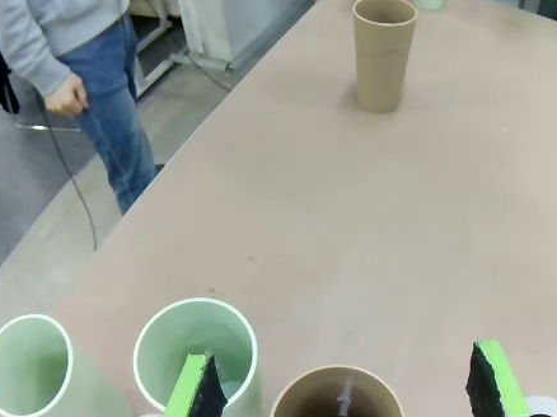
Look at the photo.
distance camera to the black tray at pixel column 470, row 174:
not found
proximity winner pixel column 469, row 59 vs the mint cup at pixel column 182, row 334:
the mint cup at pixel column 182, row 334
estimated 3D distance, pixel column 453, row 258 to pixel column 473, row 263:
2.5cm
